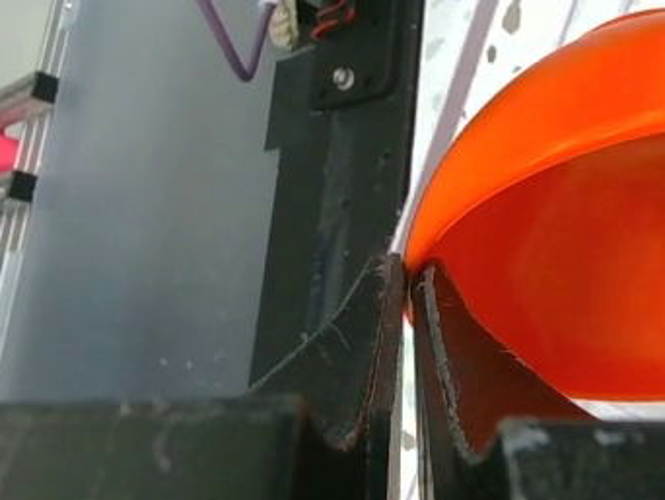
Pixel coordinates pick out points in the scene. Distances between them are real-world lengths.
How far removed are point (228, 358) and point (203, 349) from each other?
1.20 inches

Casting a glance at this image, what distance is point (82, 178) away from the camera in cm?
73.4

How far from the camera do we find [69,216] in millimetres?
736

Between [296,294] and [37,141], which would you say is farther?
[37,141]

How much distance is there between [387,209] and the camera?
1.407 feet

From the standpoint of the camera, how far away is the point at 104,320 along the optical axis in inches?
25.19

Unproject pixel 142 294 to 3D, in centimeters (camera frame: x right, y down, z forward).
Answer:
(-14.2, 3.3, 60.3)

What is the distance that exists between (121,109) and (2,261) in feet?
0.770

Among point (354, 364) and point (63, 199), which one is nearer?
point (354, 364)

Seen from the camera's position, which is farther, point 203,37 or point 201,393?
point 203,37

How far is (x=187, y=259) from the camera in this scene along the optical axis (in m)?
0.568

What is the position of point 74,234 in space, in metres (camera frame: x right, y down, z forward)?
(-0.230, -0.015, 0.716)

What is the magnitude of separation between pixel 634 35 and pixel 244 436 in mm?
105

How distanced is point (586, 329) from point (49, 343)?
23.86 inches

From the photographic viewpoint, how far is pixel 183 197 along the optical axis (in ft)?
1.936

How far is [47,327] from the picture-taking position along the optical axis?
2.336 feet

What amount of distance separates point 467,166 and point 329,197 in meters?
0.342

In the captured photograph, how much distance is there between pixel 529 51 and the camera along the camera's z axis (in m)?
0.378

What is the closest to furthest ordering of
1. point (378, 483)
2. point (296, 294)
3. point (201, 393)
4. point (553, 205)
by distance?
point (378, 483), point (553, 205), point (296, 294), point (201, 393)

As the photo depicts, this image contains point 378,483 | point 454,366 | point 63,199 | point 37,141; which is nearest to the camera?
point 378,483

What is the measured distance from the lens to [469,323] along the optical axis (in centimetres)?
10.8

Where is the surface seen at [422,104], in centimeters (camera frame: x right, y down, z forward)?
(5.2, -8.3, 43.0)

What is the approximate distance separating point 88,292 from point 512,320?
1.799 feet
